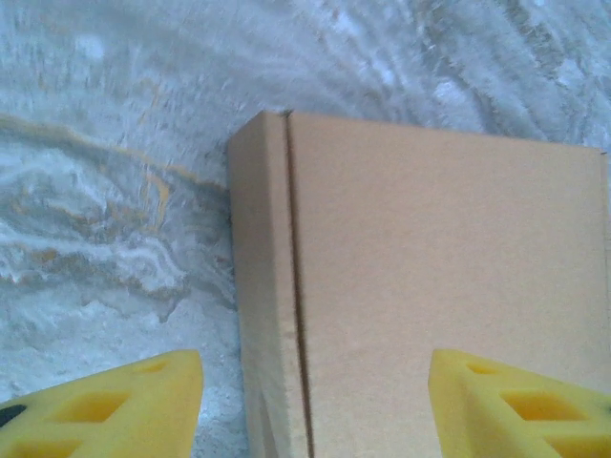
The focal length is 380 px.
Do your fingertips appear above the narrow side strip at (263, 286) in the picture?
no
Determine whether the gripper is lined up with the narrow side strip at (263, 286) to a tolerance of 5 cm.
yes
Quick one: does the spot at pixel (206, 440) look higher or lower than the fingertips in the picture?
lower
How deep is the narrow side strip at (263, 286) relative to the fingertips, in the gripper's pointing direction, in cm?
5.5
